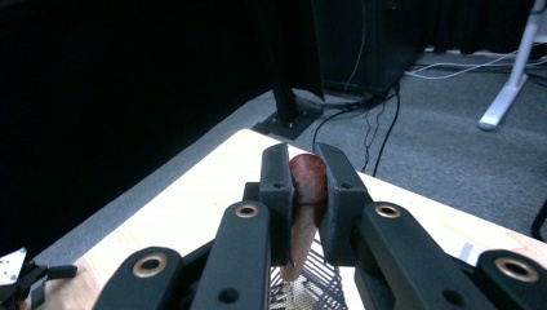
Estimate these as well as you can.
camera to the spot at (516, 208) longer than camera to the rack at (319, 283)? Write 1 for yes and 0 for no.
1
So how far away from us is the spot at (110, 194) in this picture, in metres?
The spot at (110, 194) sits about 1.286 metres away.
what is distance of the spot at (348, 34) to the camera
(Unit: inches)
Roughly 55.2 inches.
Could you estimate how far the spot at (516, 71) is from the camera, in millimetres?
Its depth is about 1342 millimetres.
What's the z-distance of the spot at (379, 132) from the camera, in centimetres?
Somewhere near 145.1 centimetres.
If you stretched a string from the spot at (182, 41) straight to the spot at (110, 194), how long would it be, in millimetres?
Close to 769 millimetres.
